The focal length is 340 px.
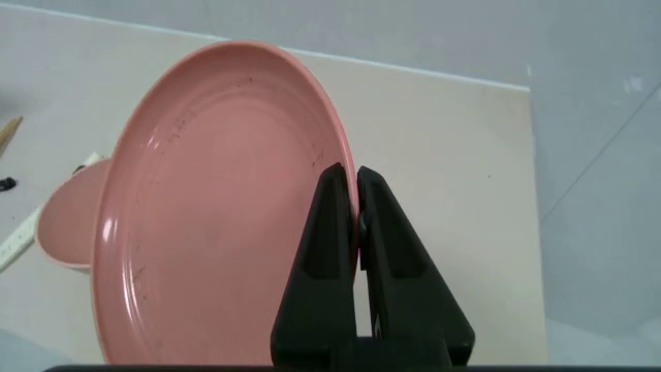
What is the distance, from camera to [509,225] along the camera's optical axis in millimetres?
389

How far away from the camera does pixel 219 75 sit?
0.524 ft

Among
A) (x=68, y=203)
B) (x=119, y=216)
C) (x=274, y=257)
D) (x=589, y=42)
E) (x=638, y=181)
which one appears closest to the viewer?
(x=274, y=257)

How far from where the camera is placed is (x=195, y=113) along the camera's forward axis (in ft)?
0.562

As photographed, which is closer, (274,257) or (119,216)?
(274,257)

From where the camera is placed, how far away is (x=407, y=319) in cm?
6.7

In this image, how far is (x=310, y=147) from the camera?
0.140 meters

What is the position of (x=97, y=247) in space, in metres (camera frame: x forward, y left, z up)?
(0.178, 0.122, -0.032)

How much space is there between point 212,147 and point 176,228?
0.047 metres

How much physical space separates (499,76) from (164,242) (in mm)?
562

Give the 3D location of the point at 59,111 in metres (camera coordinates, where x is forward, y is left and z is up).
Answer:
(0.567, 0.454, 0.129)

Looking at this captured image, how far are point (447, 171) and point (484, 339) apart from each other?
0.709ft

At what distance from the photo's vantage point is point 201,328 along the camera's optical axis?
0.512ft

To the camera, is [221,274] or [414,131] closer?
[221,274]

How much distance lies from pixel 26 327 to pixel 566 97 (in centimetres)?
76.0

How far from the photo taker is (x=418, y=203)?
1.358 feet

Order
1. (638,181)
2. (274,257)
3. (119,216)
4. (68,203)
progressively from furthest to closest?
(638,181), (68,203), (119,216), (274,257)

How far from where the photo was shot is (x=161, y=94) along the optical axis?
167mm

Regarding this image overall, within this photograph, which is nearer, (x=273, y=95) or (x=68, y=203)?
(x=273, y=95)

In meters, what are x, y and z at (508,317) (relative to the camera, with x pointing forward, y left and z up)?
(0.319, -0.174, -0.125)

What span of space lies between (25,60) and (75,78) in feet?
0.489

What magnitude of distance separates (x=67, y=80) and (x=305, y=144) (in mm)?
715

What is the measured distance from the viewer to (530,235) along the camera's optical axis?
14.93 inches
